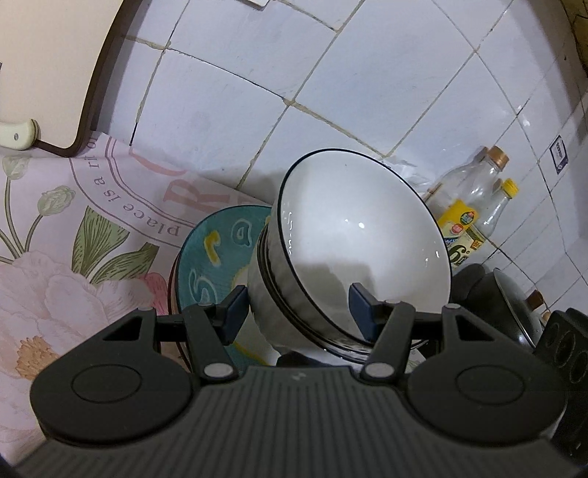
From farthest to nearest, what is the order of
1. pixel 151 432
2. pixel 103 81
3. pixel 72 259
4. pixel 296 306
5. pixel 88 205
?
pixel 103 81
pixel 88 205
pixel 72 259
pixel 296 306
pixel 151 432

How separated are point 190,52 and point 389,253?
0.27 metres

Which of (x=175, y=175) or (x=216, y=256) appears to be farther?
(x=175, y=175)

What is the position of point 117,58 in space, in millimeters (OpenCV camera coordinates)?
(-193, -182, 205)

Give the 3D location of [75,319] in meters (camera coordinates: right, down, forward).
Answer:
(-0.148, 0.061, 0.131)

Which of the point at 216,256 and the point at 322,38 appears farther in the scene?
the point at 322,38

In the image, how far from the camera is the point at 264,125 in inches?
11.67

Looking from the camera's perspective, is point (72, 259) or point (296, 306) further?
point (72, 259)

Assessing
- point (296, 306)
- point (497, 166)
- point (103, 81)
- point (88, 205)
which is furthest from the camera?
point (497, 166)

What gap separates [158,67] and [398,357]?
31.3cm

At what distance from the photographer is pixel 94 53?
0.16 metres

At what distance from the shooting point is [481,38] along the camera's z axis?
8.98 inches

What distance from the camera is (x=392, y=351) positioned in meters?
0.07

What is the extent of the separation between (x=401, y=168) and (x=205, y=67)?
0.26 m

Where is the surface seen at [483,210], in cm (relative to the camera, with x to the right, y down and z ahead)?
(32.8, -3.0, 40.1)

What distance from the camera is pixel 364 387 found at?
0.05 m

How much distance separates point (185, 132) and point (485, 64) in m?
0.40

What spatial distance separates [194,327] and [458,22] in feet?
1.27

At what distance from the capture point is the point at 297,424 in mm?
44

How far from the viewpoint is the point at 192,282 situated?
17.1 centimetres

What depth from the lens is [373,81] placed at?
0.27 m

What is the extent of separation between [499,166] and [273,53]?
349 mm

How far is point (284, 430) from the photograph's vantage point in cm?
4.2
